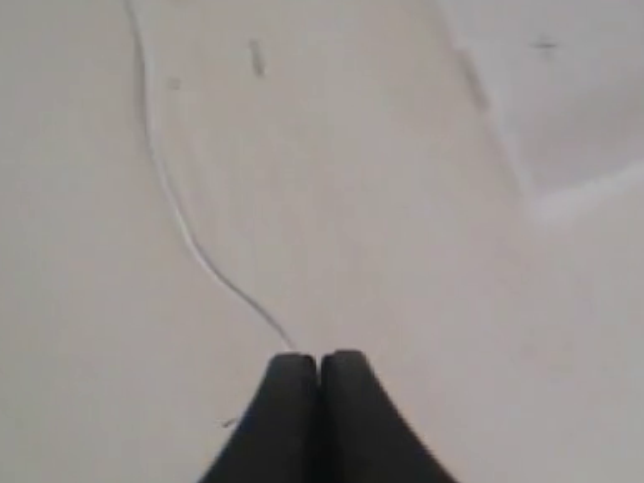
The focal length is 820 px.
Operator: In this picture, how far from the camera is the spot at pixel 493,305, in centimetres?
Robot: Approx. 30 centimetres.
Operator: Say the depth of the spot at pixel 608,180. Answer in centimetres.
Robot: Approx. 30 centimetres.
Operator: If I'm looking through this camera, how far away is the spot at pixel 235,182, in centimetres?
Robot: Approx. 30 centimetres.
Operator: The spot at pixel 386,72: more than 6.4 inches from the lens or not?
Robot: Yes.
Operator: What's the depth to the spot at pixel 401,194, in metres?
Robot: Approx. 0.30 metres.
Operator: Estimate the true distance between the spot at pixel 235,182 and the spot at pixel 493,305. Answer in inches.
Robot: Approx. 4 inches.
